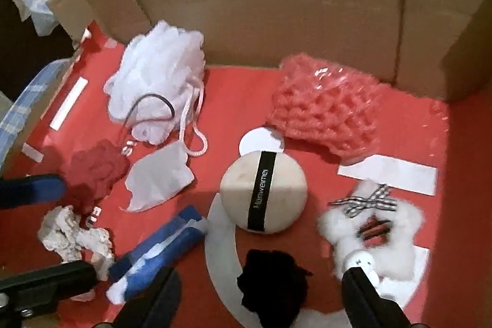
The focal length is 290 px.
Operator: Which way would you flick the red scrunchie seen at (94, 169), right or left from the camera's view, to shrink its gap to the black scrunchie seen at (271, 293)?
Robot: right
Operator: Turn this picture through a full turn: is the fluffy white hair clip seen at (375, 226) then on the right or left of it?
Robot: right
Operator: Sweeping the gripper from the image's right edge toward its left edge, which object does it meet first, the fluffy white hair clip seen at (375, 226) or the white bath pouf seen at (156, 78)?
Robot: the fluffy white hair clip
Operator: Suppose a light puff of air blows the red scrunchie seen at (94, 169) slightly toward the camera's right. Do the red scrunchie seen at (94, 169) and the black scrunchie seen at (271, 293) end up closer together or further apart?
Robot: closer together
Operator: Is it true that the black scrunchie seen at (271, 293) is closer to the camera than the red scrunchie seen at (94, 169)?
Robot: yes
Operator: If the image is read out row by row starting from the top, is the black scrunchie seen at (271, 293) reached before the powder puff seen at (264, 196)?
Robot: no
